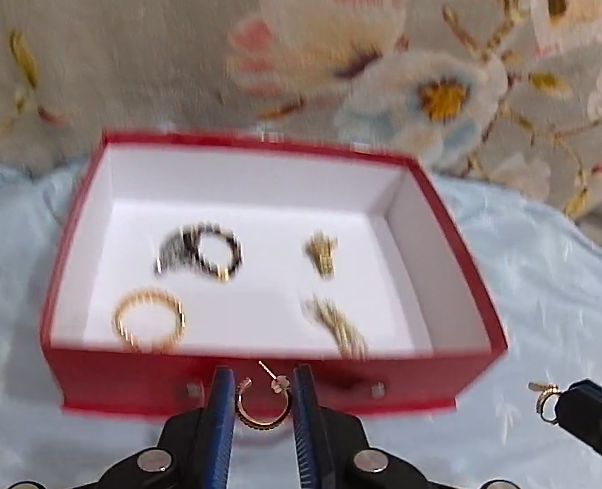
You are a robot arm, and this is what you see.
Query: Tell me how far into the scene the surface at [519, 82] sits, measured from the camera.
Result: roughly 48 centimeters
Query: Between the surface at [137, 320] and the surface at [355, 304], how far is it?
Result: roughly 20 centimeters
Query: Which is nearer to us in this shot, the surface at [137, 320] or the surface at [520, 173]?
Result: the surface at [137, 320]
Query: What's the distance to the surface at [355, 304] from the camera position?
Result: roughly 41 centimeters
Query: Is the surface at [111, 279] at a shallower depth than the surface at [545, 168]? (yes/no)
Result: yes
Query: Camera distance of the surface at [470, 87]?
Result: roughly 48 centimeters
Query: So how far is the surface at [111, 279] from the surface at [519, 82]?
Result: roughly 53 centimeters
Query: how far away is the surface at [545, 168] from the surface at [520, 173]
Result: roughly 4 centimeters
